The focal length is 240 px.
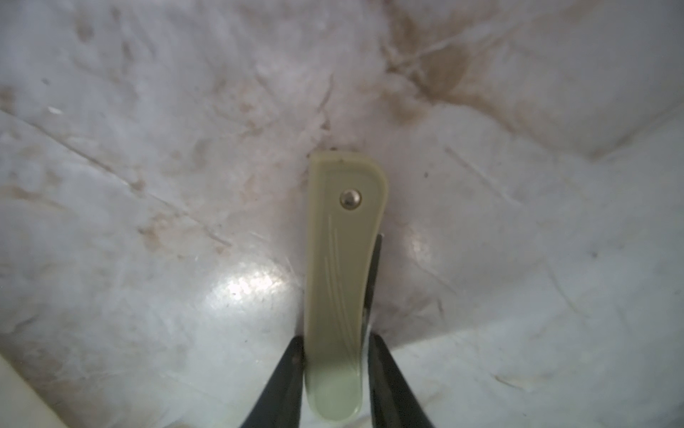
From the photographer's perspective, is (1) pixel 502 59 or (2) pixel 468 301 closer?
(1) pixel 502 59

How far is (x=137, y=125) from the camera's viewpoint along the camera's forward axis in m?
0.067

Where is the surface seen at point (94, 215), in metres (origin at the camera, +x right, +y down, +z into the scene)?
(-0.078, 0.001, 0.077)

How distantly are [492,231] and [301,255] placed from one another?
0.063 meters

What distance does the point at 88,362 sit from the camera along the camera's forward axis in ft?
0.332

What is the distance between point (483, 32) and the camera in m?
0.059

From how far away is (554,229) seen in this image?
0.254 ft

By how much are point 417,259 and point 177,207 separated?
0.080 m

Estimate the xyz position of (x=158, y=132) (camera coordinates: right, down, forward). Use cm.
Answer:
(-5.0, -2.1, 6.8)

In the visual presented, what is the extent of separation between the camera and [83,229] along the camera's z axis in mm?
79

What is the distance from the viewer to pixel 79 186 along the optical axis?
0.241 feet

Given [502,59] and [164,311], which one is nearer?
[502,59]

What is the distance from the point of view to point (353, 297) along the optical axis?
8.0cm

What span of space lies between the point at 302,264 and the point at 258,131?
42mm

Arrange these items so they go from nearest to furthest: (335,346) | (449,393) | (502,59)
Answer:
(502,59) < (335,346) < (449,393)

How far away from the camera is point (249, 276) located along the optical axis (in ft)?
0.278
